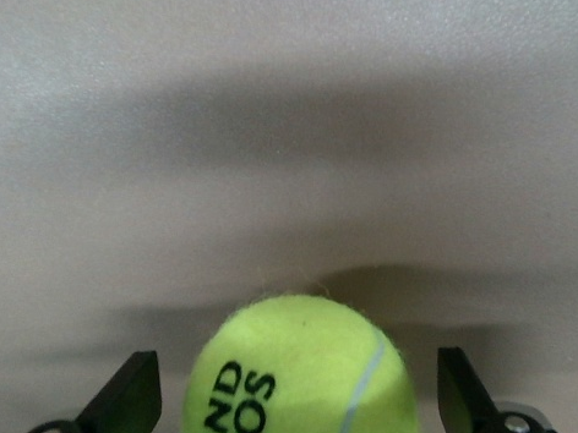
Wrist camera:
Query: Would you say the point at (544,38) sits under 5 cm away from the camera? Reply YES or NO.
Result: NO
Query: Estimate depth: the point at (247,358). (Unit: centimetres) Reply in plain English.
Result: The point at (247,358) sits 12.4 cm from the camera.
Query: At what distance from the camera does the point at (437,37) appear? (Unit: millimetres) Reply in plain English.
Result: The depth of the point at (437,37) is 127 mm.
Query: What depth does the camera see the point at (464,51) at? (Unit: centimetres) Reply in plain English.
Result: From where the picture was taken, the point at (464,51) is about 12.7 cm away.
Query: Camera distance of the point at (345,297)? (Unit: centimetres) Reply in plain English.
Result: The point at (345,297) appears at a camera distance of 16.1 cm.
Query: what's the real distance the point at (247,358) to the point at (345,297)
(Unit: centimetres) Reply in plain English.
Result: The estimated distance from the point at (345,297) to the point at (247,358) is 4.8 cm.
